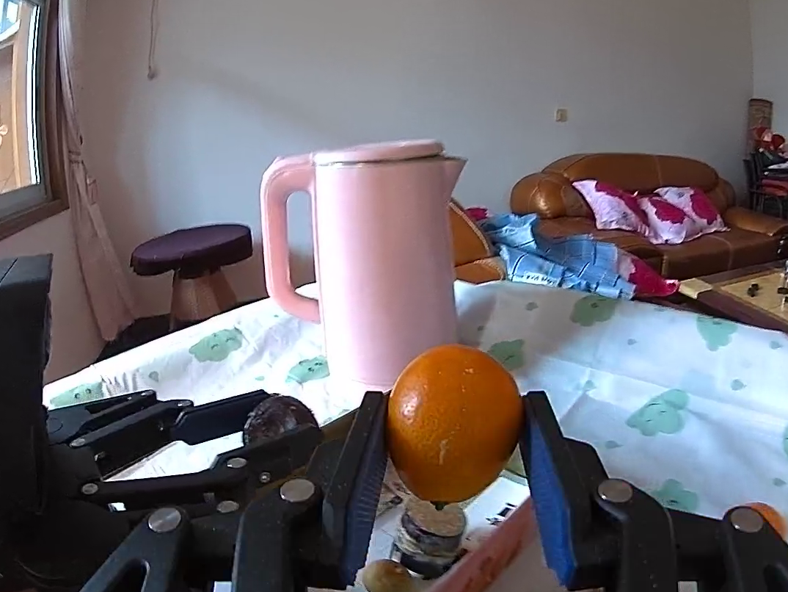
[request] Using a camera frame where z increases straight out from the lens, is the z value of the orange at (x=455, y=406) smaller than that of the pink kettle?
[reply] yes
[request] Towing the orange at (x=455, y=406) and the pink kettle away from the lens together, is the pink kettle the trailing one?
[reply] no
